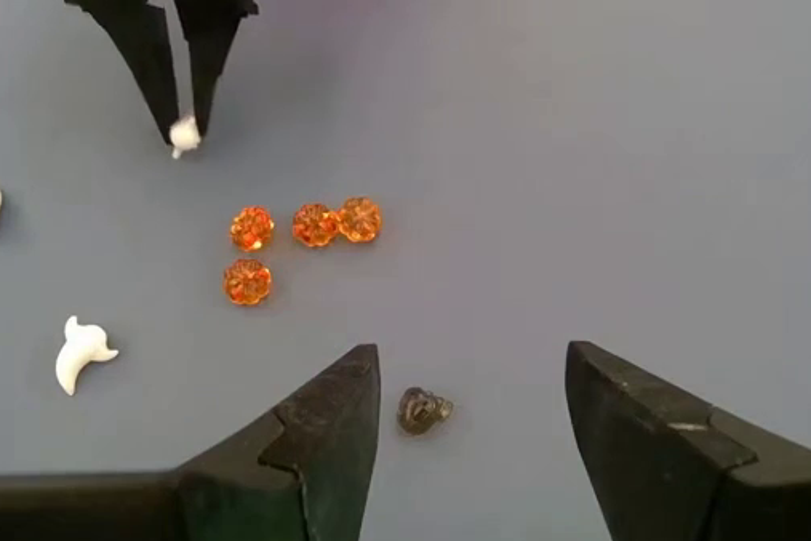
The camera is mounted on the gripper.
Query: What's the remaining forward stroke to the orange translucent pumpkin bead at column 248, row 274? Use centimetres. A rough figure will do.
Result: 14 centimetres
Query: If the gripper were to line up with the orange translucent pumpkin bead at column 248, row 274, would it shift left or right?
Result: left
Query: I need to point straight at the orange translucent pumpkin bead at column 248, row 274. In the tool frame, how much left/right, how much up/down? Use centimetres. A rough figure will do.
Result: left by 9 centimetres; down by 3 centimetres
